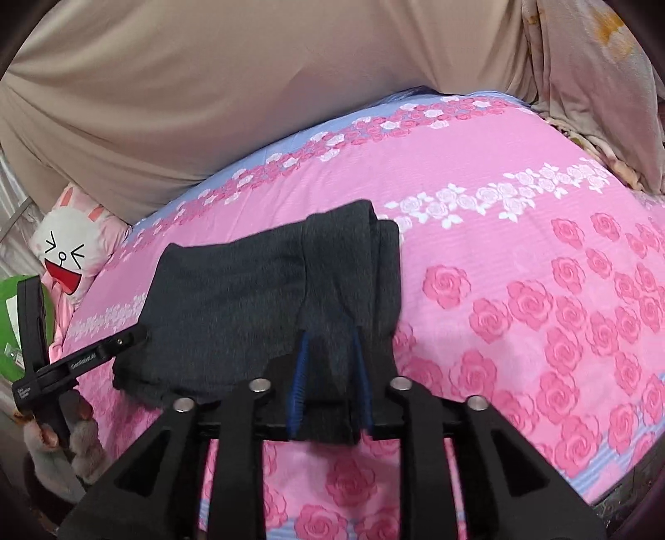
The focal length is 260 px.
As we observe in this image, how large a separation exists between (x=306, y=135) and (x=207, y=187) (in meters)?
0.279

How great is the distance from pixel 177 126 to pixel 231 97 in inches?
5.82

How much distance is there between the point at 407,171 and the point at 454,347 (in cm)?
24.2

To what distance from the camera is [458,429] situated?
0.064m

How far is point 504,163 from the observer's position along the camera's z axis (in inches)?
9.83

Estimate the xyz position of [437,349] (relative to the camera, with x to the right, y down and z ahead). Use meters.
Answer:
(0.072, 0.053, 0.159)

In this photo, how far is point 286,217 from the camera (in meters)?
0.346

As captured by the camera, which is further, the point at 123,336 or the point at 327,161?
the point at 327,161

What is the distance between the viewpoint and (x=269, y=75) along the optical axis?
1.318ft

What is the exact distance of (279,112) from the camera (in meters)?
0.488

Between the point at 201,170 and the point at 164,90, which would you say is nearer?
the point at 164,90

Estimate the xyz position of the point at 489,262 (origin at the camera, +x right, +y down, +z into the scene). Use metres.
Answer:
(0.131, -0.007, 0.184)

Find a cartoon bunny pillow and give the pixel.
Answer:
(79, 245)

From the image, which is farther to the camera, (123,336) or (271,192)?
(271,192)

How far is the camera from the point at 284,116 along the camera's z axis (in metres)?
0.502

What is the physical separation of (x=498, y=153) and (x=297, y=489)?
1.370 feet

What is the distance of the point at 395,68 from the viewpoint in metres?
0.419

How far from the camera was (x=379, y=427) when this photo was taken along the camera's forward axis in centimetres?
6.7
